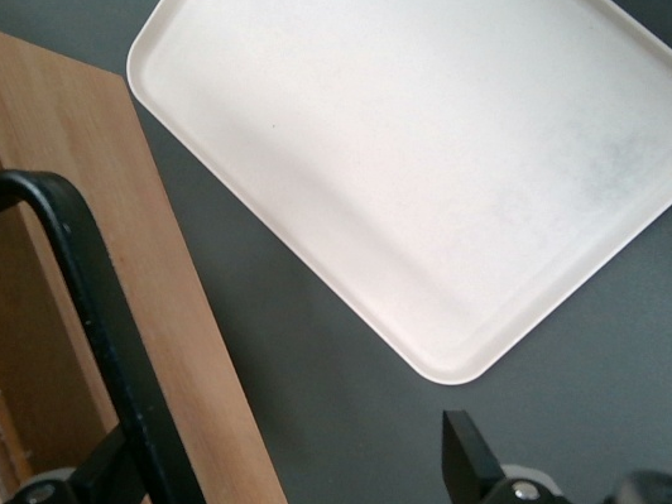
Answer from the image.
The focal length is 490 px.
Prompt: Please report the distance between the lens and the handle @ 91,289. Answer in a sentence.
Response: The handle @ 91,289 lies at roughly 11.6 cm from the camera.

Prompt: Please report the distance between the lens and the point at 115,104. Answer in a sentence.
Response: The point at 115,104 lies at roughly 24.4 cm from the camera.

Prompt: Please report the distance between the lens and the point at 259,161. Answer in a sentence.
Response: The point at 259,161 lies at roughly 39.0 cm from the camera.

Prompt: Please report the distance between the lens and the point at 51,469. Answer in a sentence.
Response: The point at 51,469 lies at roughly 13.4 cm from the camera.

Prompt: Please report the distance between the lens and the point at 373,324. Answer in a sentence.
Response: The point at 373,324 lies at roughly 38.5 cm from the camera.

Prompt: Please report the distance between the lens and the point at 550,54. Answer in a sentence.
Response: The point at 550,54 lies at roughly 33.1 cm from the camera.

